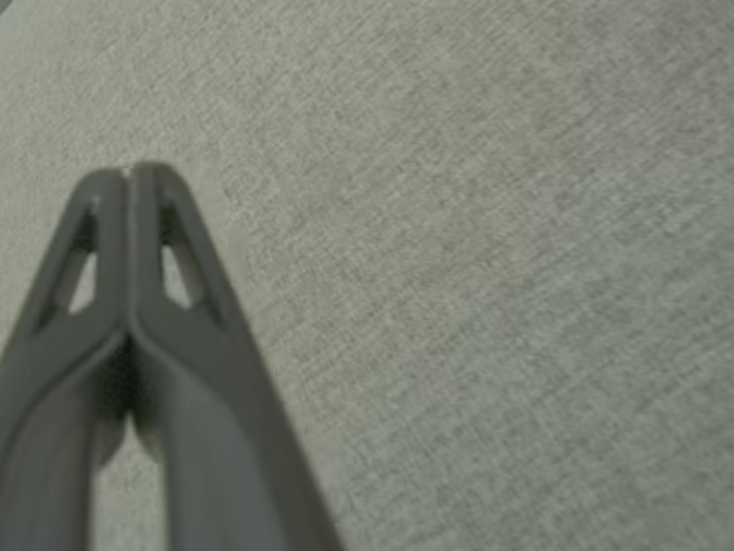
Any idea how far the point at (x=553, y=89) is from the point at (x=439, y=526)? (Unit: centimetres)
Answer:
That's roughly 8.4 cm.
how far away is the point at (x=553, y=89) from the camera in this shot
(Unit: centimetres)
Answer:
19.1 cm, roughly.
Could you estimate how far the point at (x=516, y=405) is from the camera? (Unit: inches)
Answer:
I'd say 6.9 in.
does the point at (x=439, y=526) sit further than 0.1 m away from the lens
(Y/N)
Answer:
Y.
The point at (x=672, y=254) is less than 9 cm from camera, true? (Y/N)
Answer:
N.
